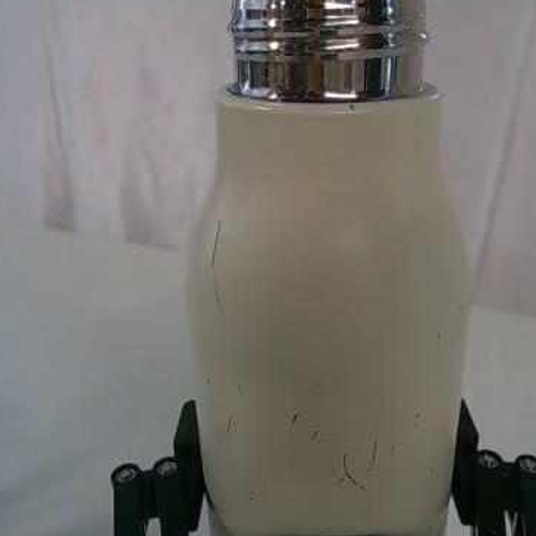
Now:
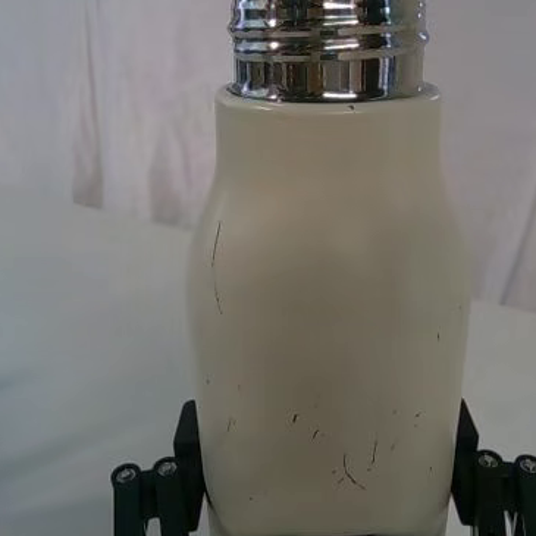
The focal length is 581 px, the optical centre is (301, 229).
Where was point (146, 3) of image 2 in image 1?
[105, 26]
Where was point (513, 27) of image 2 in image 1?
[463, 36]
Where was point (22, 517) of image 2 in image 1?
out of view
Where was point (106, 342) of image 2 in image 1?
[83, 369]
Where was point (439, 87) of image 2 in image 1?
hidden
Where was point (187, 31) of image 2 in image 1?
[147, 52]
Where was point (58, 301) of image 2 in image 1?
[33, 330]
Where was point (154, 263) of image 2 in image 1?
[129, 284]
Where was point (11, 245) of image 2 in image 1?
out of view
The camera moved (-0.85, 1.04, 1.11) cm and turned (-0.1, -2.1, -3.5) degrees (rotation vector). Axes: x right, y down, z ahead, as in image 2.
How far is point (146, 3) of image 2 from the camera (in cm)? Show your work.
Match in image 1: (105, 26)
Lens distortion: small
With the camera's turn undone = (105, 26) rotated by (0.1, 2.1, 3.5) degrees = (141, 16)
Shift in y = 16 - 3 = 13 px
Pixels from centre = 16 - 229 = -213 px
Depth = (focal length * move down - pixels from centre * move ahead) / shift = (581 * 1.04 - (-213) * 1.11) / 13 = (604.24 - (-236.43)) / 13 = 840.67 / 13 = 64.7 cm
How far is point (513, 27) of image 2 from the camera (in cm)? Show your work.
Match in image 1: (463, 36)
Lens distortion: small
With the camera's turn undone = (463, 36) rotated by (0.1, 2.1, 3.5) degrees = (498, 44)
Shift in y = 44 - 27 = 17 px
Pixels from centre = 44 - 229 = -185 px
Depth = (focal length * move down - pixels from centre * move ahead) / shift = (581 * 1.04 - (-185) * 1.11) / 17 = (604.24 - (-205.35)) / 17 = 809.59 / 17 = 47.6 cm
